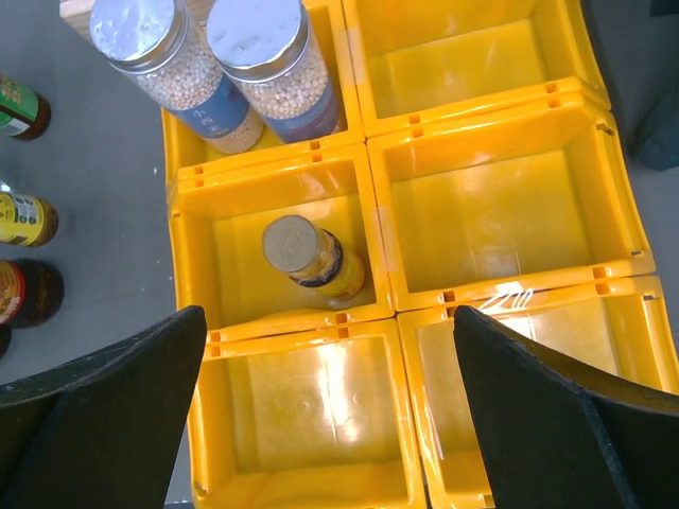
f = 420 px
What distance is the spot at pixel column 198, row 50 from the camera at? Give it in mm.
265 mm.
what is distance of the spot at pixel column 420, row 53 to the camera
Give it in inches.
14.3 in.
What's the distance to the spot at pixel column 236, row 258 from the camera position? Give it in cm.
36.9 cm.
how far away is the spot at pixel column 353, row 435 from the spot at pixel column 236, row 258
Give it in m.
0.179 m.
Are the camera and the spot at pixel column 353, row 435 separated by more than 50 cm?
No.
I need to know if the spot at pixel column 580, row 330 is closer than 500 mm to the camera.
Yes.
